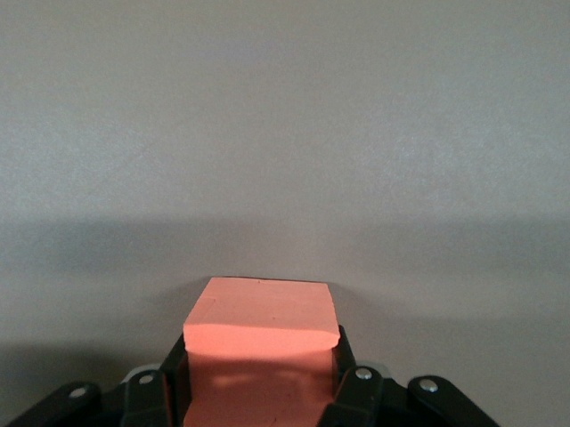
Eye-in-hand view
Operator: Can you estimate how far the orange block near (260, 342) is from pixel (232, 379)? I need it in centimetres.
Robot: 1.9 centimetres
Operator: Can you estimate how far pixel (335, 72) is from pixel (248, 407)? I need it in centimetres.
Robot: 16.8 centimetres
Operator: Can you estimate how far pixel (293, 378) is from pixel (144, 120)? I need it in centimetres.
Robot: 15.3 centimetres
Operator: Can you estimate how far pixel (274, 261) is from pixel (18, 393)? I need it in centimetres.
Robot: 16.6 centimetres
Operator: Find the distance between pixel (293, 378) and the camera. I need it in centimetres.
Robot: 13.3 centimetres
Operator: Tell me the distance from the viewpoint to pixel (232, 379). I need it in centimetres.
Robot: 13.3 centimetres
